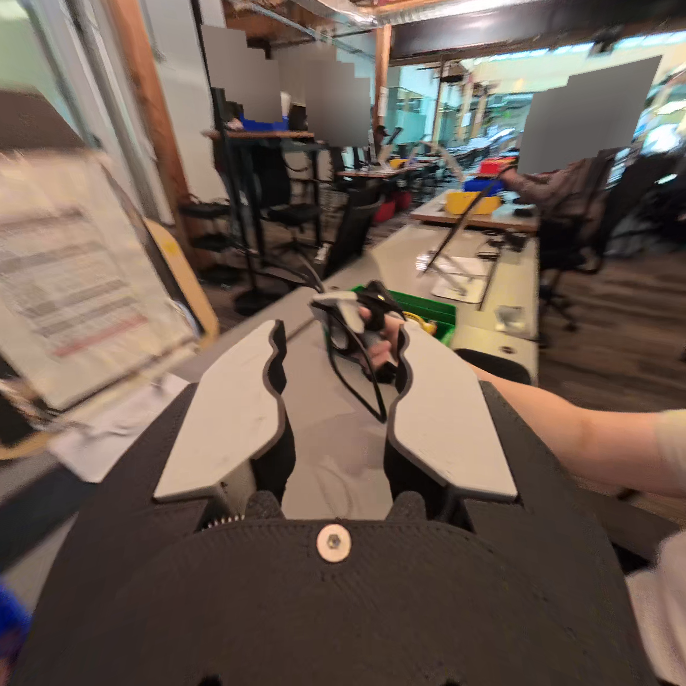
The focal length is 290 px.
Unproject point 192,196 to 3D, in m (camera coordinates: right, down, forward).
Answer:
(-1.391, -1.352, 2.652)

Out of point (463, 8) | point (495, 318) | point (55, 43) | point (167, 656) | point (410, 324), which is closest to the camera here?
point (167, 656)

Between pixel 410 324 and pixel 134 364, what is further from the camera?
pixel 134 364

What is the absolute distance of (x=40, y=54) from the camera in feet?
8.826

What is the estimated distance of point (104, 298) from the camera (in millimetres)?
416

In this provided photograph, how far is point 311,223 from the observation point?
4.546 m

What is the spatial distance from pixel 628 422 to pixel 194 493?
1.641 ft

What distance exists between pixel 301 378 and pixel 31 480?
46.2cm

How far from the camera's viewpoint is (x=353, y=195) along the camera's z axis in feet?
3.770

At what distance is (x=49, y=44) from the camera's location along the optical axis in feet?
8.704

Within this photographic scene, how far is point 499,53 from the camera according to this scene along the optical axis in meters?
4.984

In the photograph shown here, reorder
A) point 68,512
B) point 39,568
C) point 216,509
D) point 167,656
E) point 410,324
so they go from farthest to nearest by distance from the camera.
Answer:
point 68,512
point 39,568
point 410,324
point 216,509
point 167,656

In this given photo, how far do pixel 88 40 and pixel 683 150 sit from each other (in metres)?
6.818

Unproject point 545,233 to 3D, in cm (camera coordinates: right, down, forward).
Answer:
(130.8, -71.1, 186.3)

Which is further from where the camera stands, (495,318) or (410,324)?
(495,318)

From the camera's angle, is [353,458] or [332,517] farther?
[353,458]

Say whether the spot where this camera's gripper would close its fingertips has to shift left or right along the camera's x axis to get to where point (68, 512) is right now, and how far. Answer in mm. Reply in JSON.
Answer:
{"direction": "left", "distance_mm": 391}

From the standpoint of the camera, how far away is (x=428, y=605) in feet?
0.140

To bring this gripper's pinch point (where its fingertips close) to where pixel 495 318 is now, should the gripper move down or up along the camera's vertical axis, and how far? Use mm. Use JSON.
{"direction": "up", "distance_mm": 71}

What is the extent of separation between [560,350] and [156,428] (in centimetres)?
234.9

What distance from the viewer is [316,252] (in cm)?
339.9

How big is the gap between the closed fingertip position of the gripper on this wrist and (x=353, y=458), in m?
0.400

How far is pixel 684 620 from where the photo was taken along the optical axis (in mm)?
276

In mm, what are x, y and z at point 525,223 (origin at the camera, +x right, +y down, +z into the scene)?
(1074, -707, 1698)

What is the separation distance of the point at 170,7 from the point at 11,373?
5938 mm

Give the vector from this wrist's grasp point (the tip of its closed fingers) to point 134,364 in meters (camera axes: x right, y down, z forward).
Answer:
(-0.319, 0.042, 0.299)

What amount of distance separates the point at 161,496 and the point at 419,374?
7.5 cm
